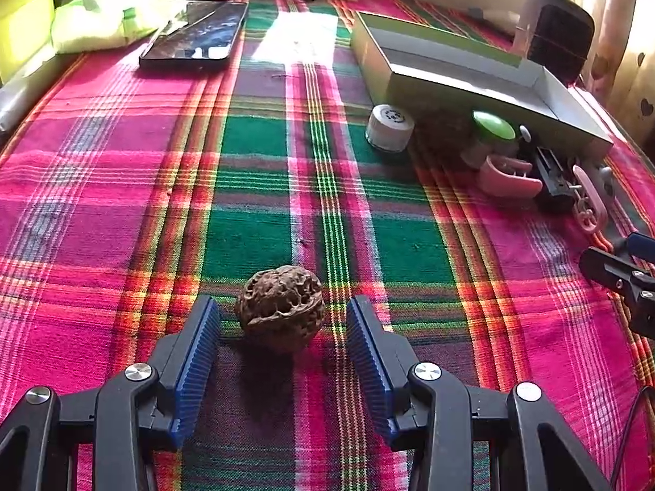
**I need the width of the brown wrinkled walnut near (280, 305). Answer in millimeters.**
30 millimeters

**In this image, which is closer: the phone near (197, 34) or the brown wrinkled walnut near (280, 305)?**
the brown wrinkled walnut

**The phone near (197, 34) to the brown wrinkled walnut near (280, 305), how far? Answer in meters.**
0.267 meters

